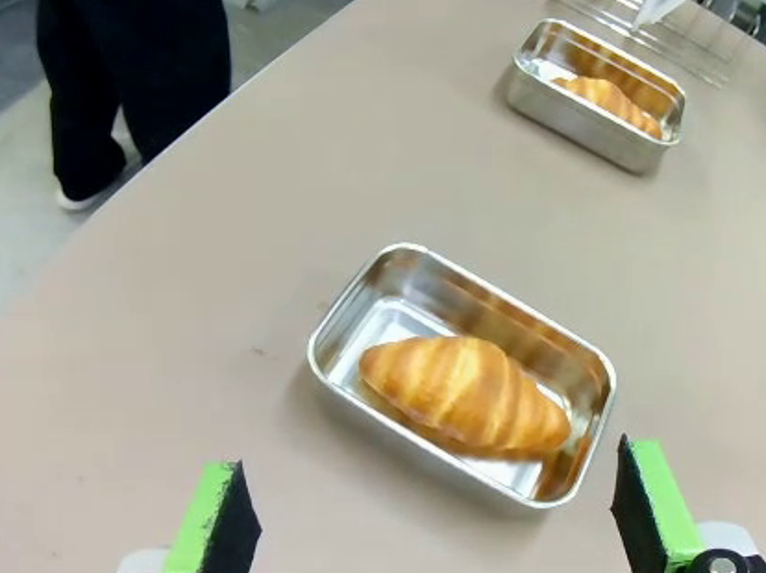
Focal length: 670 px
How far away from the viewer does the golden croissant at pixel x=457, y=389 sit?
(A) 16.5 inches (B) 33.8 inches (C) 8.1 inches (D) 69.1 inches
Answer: A
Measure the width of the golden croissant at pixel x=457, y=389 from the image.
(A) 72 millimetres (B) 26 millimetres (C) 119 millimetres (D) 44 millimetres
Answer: A
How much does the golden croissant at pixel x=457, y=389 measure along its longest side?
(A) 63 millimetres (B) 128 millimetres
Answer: B
